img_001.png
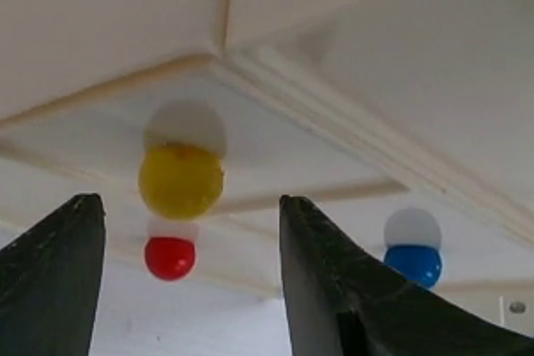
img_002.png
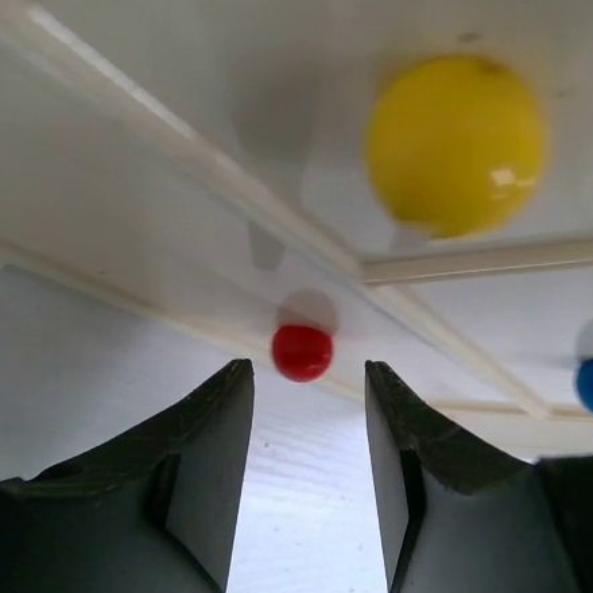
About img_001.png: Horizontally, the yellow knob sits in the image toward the left.
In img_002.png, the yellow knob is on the right.
